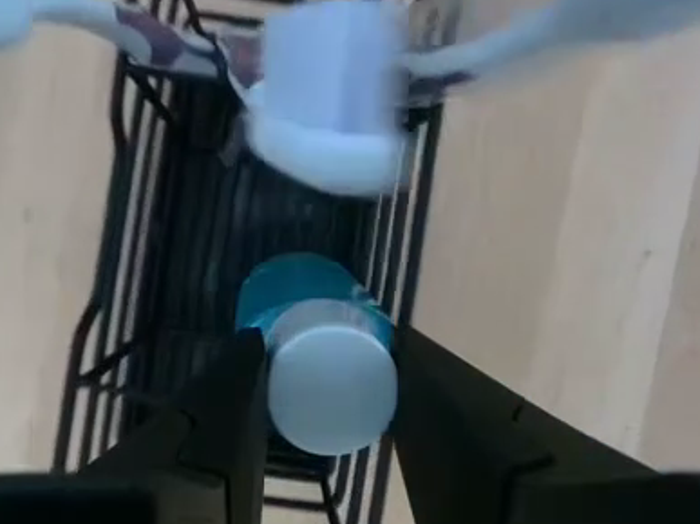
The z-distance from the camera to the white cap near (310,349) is 9 cm.
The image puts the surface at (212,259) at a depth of 20 cm.
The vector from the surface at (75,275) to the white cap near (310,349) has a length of 16 cm.
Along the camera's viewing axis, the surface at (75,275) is 21 cm out.
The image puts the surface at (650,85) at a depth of 23 cm.
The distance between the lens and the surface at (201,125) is 20 cm.
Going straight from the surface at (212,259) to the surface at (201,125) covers 5 cm.
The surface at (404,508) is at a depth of 23 cm.
